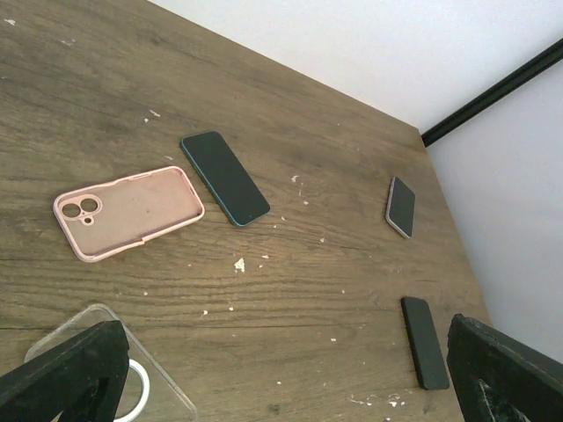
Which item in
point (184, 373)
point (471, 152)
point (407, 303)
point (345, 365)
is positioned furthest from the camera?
point (471, 152)

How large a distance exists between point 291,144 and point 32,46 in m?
0.380

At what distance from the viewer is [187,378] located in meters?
0.345

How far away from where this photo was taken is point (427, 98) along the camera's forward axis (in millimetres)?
869

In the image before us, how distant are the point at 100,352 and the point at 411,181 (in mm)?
810

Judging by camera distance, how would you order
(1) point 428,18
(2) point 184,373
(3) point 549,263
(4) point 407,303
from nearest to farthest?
1. (2) point 184,373
2. (4) point 407,303
3. (1) point 428,18
4. (3) point 549,263

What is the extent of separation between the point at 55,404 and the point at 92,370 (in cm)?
1.2

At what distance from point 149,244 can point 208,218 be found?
0.085 meters

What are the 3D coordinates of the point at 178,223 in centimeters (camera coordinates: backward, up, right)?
(-40.9, -1.1, -12.7)

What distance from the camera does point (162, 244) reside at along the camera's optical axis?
39.1 cm

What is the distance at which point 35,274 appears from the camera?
0.308 m

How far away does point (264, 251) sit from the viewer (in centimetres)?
47.1

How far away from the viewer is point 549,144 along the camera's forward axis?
2.491 feet

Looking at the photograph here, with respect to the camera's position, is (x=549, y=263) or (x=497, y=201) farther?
(x=497, y=201)

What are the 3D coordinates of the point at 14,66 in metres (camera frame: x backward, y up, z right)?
(-0.382, 0.165, -0.303)

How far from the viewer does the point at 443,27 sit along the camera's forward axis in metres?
0.684

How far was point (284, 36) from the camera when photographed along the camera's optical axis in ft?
2.159

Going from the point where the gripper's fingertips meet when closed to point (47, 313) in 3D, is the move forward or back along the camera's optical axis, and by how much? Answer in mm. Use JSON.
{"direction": "forward", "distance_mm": 206}

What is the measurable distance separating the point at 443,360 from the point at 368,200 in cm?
31.1

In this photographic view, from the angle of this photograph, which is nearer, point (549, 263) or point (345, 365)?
point (345, 365)

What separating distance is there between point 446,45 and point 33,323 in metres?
0.840

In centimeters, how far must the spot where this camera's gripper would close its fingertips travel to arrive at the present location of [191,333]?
30.4

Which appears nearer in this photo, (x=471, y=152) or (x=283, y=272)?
(x=283, y=272)

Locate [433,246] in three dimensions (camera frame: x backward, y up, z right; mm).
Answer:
(-739, -70, 319)

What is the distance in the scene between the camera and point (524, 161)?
0.793 metres

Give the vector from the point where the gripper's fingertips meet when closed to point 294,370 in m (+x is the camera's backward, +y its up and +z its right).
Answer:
(-0.323, -0.156, 0.011)

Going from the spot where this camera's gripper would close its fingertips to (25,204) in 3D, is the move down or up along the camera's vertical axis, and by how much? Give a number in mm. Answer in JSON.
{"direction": "up", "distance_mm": 44}
